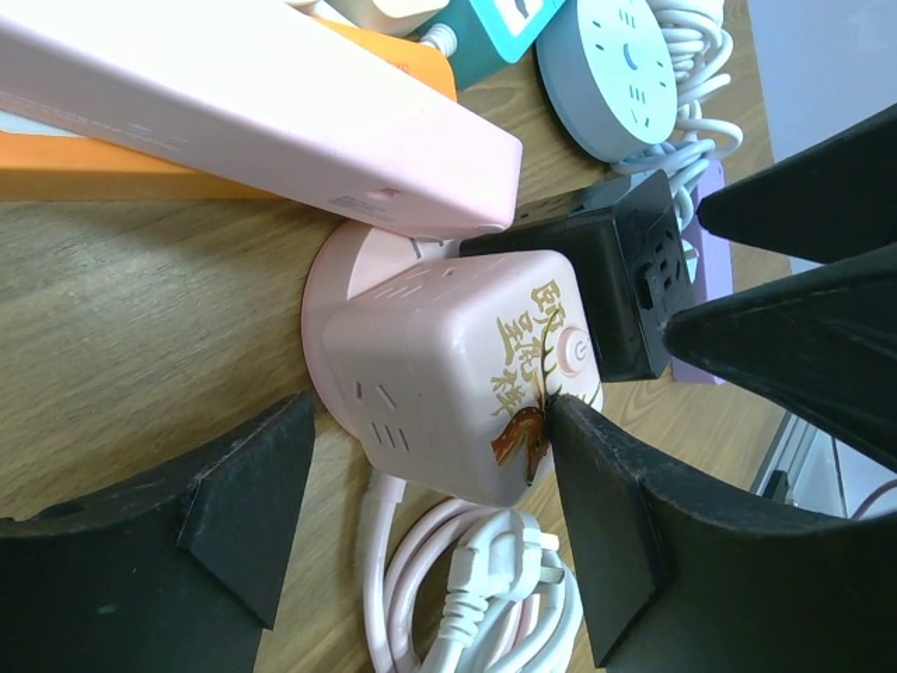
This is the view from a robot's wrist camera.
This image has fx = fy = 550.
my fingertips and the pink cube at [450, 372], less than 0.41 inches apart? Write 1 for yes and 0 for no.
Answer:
0
